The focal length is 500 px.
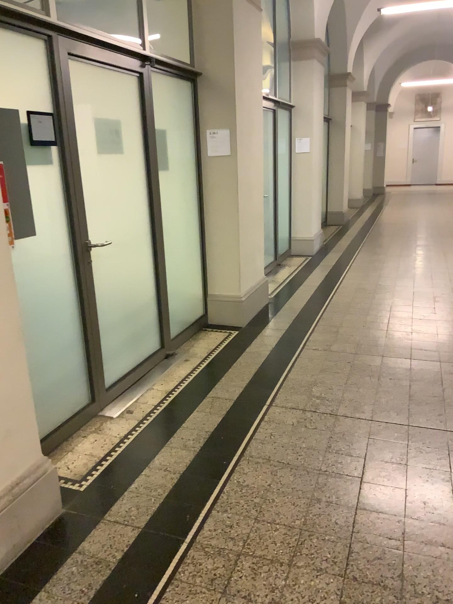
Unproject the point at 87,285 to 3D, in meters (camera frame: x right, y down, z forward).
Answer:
(-0.81, -0.06, 2.95)

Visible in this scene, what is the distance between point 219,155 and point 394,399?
8.01ft

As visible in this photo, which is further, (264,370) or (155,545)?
(264,370)

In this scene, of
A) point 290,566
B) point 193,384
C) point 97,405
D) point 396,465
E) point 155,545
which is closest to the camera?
point 290,566

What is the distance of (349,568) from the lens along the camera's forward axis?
1.89m

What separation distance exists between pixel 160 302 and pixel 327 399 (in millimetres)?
1474

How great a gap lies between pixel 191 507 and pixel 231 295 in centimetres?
256

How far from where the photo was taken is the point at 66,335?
283 cm

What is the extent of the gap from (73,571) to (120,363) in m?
1.62

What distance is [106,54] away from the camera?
2.98 m

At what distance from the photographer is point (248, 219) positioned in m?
4.57

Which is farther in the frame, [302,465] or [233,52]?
[233,52]

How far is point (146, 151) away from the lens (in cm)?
354

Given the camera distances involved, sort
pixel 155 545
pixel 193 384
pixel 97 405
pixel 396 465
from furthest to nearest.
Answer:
pixel 193 384 > pixel 97 405 > pixel 396 465 > pixel 155 545

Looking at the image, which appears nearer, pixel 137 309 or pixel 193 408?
pixel 193 408

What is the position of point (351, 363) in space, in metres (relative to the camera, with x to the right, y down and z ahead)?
(0.93, 0.50, 3.72)

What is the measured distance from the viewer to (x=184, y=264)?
174 inches

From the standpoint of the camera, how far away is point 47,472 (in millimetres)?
2203

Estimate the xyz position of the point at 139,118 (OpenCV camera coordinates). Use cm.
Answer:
(-59, -122, 346)

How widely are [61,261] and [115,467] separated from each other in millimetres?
1129

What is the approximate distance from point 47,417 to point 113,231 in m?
1.22

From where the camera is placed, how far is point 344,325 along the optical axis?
4.51 m

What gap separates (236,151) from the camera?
4281 mm
